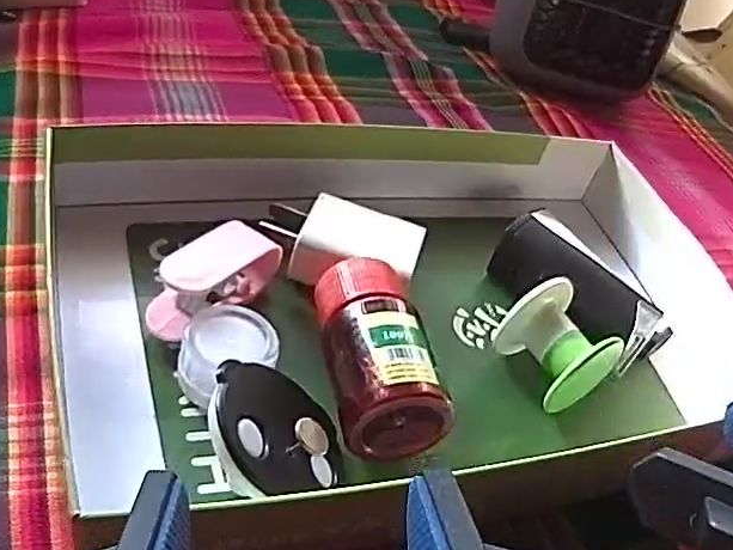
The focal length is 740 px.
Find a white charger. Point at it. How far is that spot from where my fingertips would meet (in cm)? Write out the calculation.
Where the fingertips would meet: at (291, 492), depth ≈ 13.1 cm
White charger: at (355, 239), depth ≈ 24.1 cm
Forward = object depth − fingertip depth = 24.1 − 13.1 = 11.0 cm
Right of the fingertips ≈ 2.1 cm
Down from the fingertips ≈ -5.5 cm
Total distance = √(forward² + right² + down²) = √(11.0² + 2.1² + (-5.5)²) = 12.5 cm
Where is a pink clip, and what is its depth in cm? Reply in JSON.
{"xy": [208, 267], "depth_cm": 21.3}
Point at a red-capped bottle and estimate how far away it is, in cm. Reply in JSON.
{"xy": [385, 356], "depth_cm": 19.2}
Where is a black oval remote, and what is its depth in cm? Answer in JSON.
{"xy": [272, 442], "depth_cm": 17.5}
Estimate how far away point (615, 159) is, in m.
0.302
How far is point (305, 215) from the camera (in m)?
0.259
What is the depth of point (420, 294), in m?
0.260
